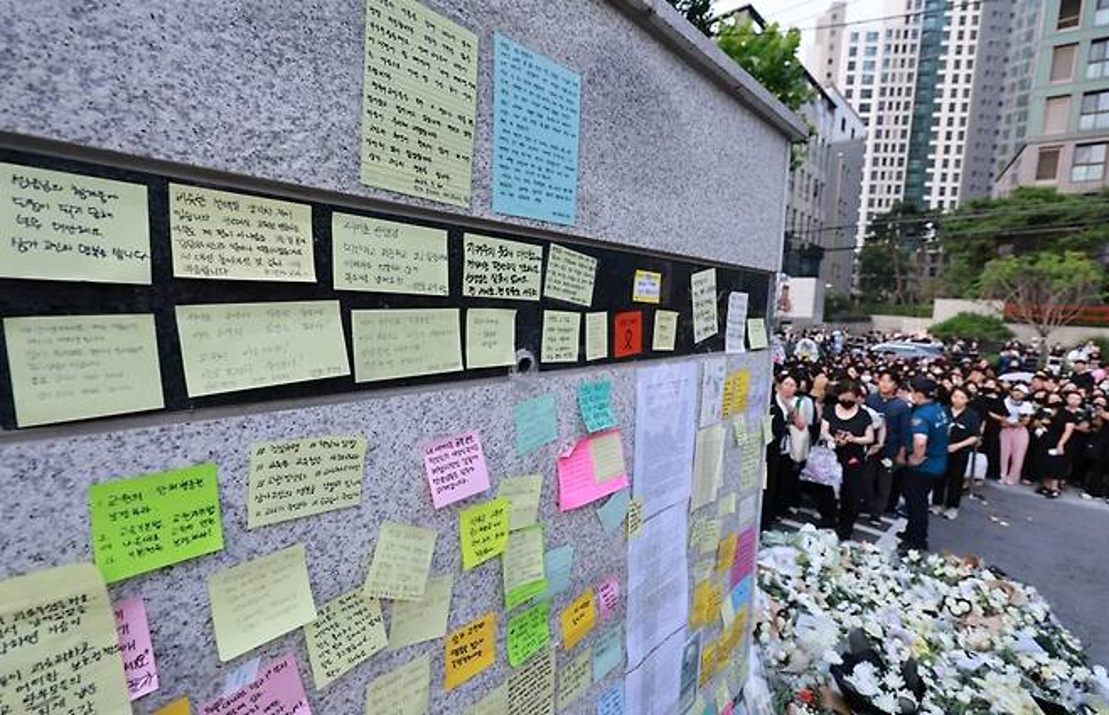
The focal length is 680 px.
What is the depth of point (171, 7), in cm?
39.2
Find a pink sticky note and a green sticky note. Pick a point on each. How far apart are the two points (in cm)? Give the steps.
Pink sticky note: pixel (135, 646), depth ≈ 41.2 cm
Green sticky note: pixel (155, 520), depth ≈ 41.3 cm
Gap in the image plane ≈ 7.8 cm
Depth gap = 41.3 - 41.2 = 0.1 cm
Straight-line distance = sqrt(gap in the image plane^2 + depth gap^2) = sqrt(7.8^2 + 0.1^2) = 7.8 cm
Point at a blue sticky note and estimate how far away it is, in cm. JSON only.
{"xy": [535, 135], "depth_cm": 61.2}
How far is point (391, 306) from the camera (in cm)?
52.2
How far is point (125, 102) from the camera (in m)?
0.380
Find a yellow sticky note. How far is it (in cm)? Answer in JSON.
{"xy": [260, 344], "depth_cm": 45.1}
